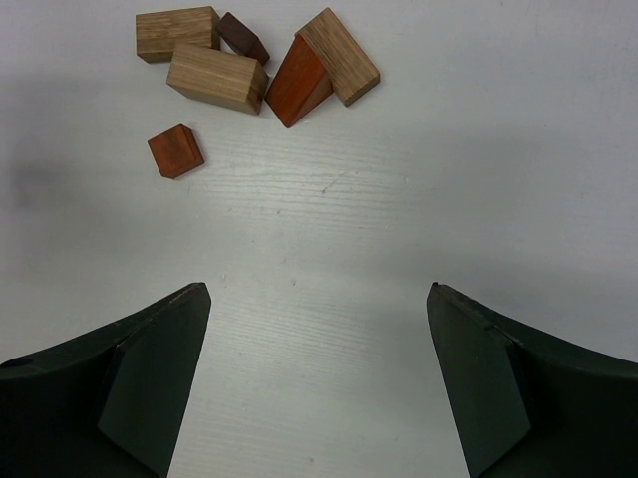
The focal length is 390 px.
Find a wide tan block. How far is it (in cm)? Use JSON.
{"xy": [220, 79], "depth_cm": 25.8}
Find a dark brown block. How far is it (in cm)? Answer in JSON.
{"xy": [235, 34], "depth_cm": 25.6}
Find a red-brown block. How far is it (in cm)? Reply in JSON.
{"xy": [173, 148], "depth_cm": 27.9}
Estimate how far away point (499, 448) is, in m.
0.09
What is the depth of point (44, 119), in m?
0.31
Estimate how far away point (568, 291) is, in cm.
25.5
